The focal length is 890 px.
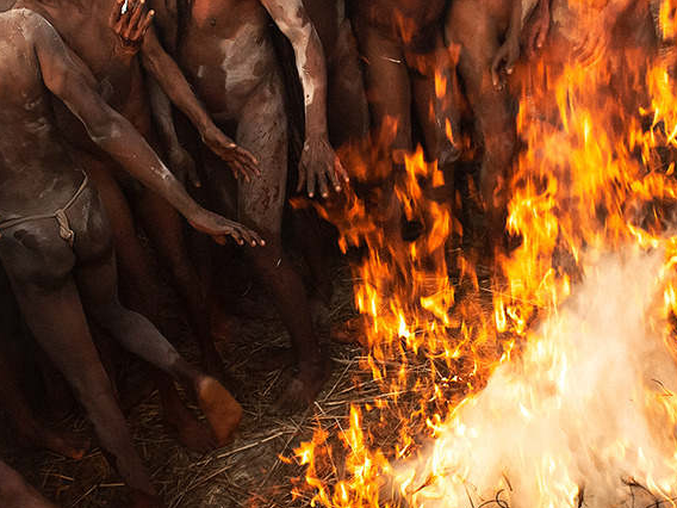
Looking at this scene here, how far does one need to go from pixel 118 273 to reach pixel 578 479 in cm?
276

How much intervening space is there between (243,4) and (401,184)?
143 centimetres

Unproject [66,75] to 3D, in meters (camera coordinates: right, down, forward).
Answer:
(-1.17, -0.76, 3.78)

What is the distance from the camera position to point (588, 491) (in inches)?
122

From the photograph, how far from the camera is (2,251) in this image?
13.0 ft

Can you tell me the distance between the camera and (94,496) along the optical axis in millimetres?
4463

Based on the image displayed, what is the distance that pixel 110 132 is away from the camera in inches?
153

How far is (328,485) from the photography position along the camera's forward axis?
166 inches

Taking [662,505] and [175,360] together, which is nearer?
[662,505]

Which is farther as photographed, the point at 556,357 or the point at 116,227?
the point at 116,227

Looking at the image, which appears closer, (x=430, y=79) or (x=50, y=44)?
(x=50, y=44)

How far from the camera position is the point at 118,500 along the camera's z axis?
4.36 metres

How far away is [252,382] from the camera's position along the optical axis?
5001 millimetres

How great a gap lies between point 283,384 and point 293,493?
0.88 meters

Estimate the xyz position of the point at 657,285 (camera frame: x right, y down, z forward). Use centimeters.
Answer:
(141, 14, 396)

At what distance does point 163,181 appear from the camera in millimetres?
3959

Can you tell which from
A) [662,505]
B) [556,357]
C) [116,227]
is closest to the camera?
[662,505]

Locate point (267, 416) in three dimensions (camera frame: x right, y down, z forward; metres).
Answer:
(-0.38, 0.86, 4.73)

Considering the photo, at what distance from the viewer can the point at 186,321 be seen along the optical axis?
5.26 m

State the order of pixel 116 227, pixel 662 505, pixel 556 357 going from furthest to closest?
pixel 116 227, pixel 556 357, pixel 662 505

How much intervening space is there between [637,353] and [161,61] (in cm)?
264

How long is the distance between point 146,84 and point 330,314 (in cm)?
172

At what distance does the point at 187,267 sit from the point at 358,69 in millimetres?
1466
